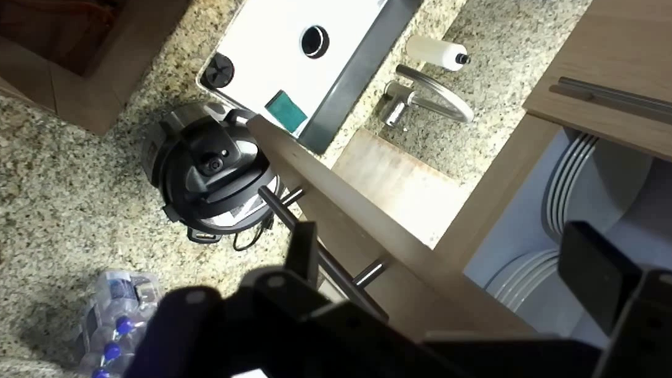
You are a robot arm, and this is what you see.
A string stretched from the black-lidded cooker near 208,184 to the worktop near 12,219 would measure 0.42 m.
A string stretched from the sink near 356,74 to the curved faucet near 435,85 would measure 0.40 m.
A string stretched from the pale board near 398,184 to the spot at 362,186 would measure 0.11 m.
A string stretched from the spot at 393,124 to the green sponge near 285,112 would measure 0.30 m.
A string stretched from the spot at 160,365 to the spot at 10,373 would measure 1.10 m.
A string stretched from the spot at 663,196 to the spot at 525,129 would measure 0.29 m.
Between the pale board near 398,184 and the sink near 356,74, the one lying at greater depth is the sink.
